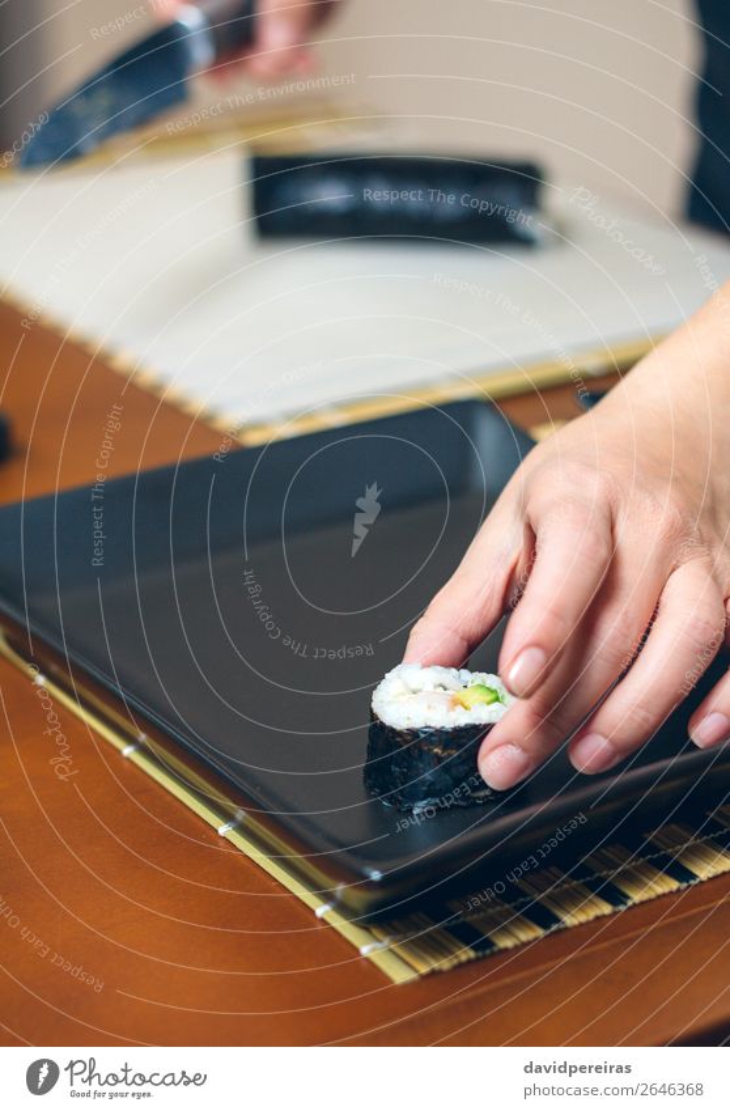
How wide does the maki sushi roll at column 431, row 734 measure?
0.04 m
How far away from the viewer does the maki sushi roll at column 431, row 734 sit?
0.59 m
